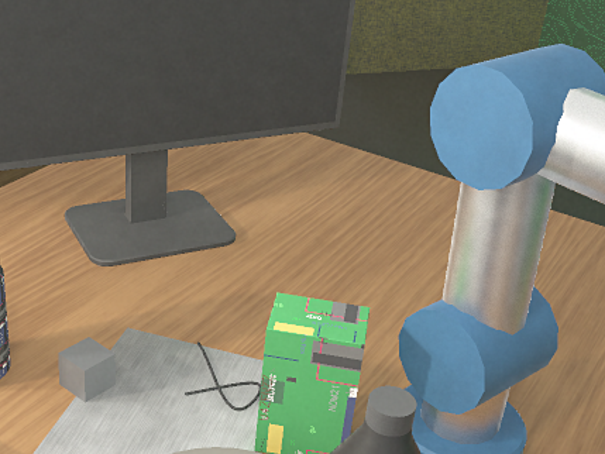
Input: Camera-to-spot at pixel (148, 340) range? [m]
Output: 1.13 m
Input: Camera-to-spot at pixel (296, 110) range? [m]
Output: 1.39 m
Input: Camera-to-spot at pixel (179, 207) range? [m]
Output: 1.41 m
